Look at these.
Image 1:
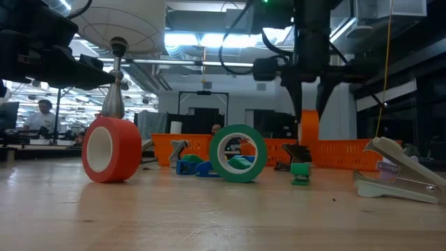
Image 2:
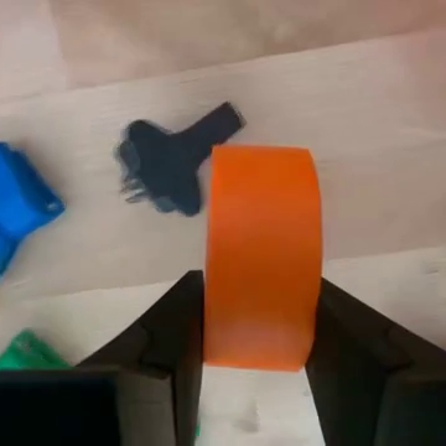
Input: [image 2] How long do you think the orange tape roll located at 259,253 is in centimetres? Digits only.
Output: 5.0
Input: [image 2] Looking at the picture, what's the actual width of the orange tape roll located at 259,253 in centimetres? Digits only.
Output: 2.3
